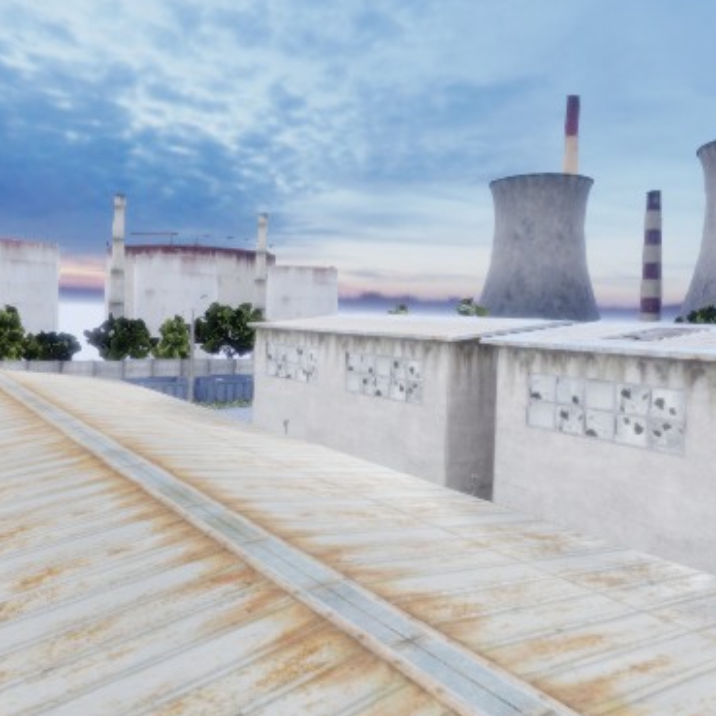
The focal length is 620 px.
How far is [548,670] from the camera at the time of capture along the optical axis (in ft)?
20.0

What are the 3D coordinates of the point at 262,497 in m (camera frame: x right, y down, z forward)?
(-1.71, 2.43, 10.98)

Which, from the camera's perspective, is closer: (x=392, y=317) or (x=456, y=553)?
(x=456, y=553)

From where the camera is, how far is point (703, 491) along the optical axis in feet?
64.7

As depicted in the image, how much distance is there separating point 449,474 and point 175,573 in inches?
834

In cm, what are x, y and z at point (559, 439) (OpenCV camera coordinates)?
(712, 287, 2329)

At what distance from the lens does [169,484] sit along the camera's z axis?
11002 mm

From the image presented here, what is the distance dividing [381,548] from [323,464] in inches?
249

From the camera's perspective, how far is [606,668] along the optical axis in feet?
20.8

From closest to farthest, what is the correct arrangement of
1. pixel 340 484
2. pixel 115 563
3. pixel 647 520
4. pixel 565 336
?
pixel 115 563, pixel 340 484, pixel 647 520, pixel 565 336

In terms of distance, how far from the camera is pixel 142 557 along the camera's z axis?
318 inches

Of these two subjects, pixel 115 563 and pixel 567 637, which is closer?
pixel 567 637

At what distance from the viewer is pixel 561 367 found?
23111 millimetres

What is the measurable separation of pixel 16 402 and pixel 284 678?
55.1ft

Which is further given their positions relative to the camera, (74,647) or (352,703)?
(74,647)

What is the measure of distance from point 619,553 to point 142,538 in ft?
25.2

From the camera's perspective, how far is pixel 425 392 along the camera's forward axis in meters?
28.3

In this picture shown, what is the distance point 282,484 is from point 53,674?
22.0ft

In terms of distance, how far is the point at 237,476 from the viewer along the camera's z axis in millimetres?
12429

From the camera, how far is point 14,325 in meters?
59.1

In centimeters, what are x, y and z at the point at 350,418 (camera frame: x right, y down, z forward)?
(-53, 306, 3241)

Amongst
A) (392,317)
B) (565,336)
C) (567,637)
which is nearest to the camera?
(567,637)

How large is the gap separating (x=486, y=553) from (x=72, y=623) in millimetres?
5784
